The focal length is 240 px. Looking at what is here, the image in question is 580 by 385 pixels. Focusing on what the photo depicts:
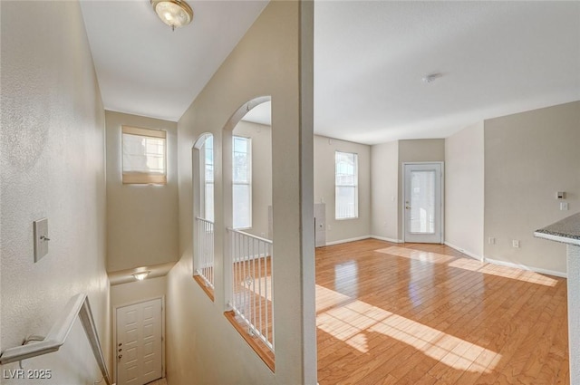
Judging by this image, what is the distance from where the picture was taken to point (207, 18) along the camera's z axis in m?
1.81

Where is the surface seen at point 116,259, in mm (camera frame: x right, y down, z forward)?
(-2733, 1056, 3768)

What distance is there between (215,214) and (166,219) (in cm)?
210

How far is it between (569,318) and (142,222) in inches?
181

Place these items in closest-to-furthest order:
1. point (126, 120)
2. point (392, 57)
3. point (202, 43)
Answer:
1. point (202, 43)
2. point (392, 57)
3. point (126, 120)

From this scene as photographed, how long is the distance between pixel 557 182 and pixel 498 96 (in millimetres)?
1750

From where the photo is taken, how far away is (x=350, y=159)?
21.5ft

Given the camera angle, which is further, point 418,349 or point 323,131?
point 323,131

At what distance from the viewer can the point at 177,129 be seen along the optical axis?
13.9 ft

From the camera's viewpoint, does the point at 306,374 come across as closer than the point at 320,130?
Yes

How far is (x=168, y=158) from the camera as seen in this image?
416cm

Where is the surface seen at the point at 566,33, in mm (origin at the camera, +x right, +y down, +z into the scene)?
(2420, -1394, 2092)

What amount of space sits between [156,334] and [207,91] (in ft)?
15.7

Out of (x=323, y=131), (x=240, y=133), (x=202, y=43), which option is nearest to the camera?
(x=202, y=43)

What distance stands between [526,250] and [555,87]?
260 cm

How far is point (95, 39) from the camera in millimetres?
2064

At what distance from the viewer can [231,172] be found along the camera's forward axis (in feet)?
8.11

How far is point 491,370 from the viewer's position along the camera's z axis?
1.86 metres

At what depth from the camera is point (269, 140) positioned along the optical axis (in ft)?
16.2

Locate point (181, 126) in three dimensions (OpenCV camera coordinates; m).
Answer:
(-1.79, -1.10, 3.96)

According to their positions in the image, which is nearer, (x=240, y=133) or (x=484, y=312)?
(x=484, y=312)

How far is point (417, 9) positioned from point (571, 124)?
3829mm

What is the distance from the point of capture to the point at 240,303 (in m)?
2.48
